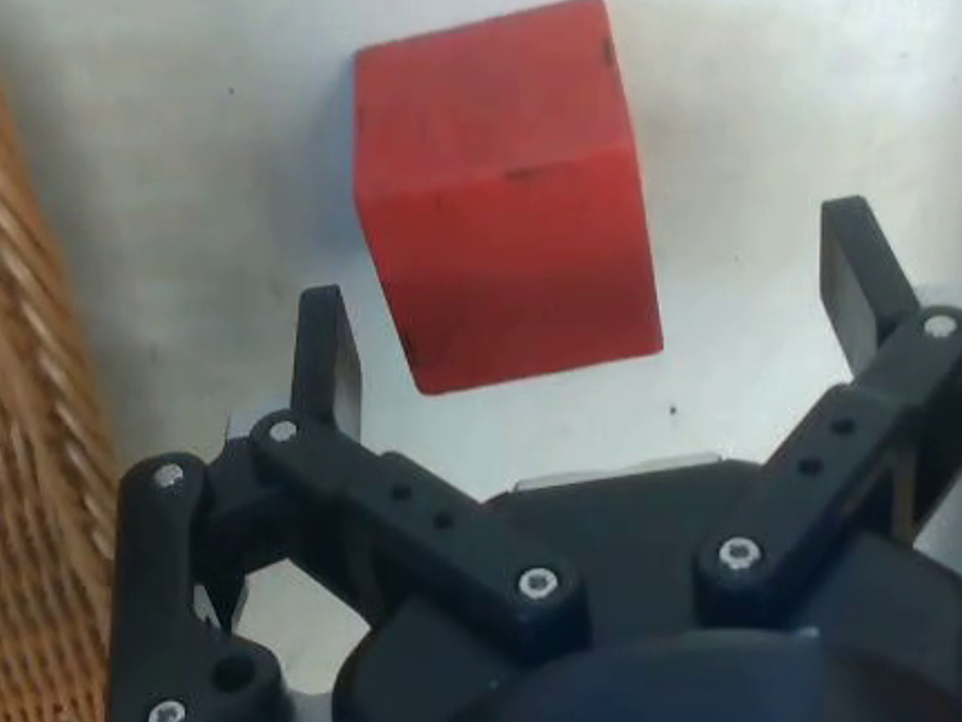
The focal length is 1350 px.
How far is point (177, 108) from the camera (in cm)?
27.5
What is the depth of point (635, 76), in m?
0.273
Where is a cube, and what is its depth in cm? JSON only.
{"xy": [506, 197], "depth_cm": 23.4}
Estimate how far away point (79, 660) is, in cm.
38.6
